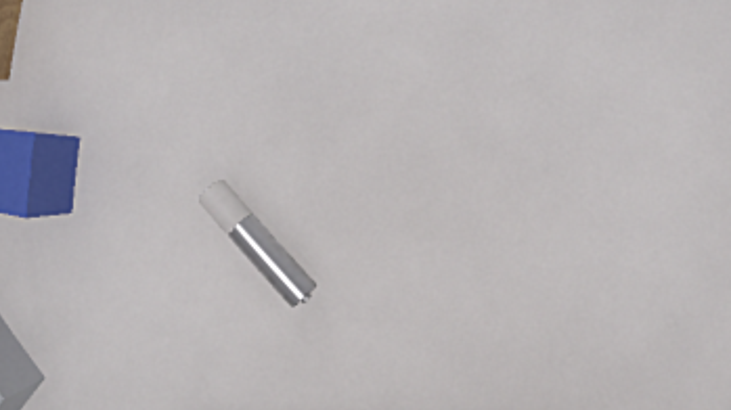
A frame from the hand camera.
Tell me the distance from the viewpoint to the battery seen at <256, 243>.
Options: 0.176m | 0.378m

0.176m

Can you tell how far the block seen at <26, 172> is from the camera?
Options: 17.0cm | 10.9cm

17.0cm

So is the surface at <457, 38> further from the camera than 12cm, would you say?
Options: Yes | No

Yes

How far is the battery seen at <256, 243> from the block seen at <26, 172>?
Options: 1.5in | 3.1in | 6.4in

3.1in

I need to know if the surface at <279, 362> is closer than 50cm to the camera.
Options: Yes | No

Yes

